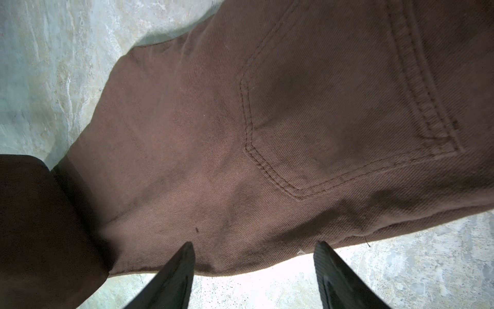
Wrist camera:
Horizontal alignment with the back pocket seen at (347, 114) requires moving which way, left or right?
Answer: right
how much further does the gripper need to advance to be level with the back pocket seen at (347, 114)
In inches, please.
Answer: about 2.2in
